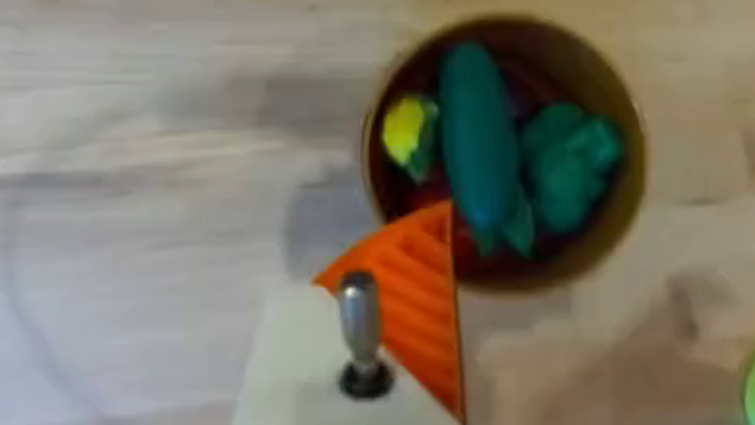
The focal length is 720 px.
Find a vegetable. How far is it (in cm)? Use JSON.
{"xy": [476, 142], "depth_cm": 32.6}
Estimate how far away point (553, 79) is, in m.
0.385
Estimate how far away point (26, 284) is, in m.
0.381
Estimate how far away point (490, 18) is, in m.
0.330
